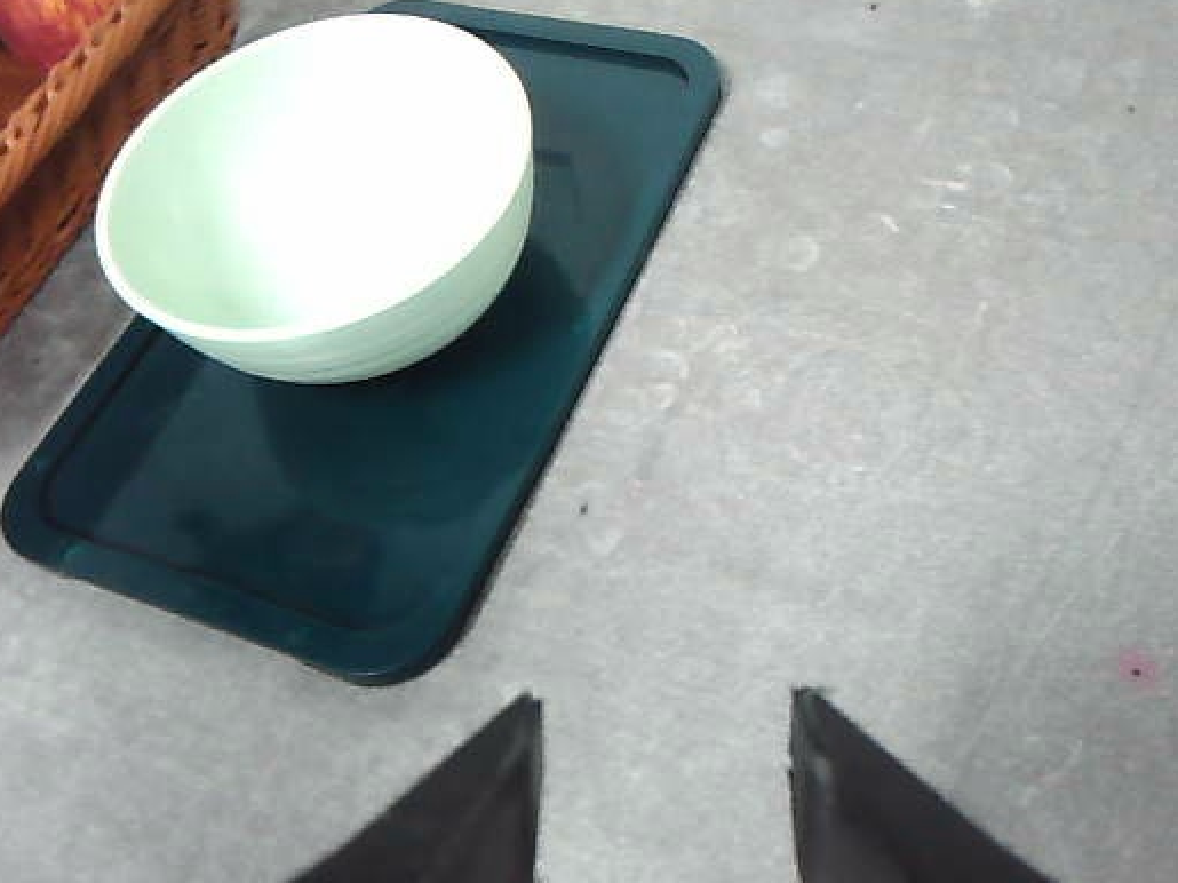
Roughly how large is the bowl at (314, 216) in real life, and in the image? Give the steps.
Physical span ≈ 12.9 cm
Opposite edges: (101, 197), (529, 197)
Span in pixels = 529 - 101 = 428 px
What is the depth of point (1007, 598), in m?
0.284
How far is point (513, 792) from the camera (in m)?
0.104
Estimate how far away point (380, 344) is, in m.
0.292
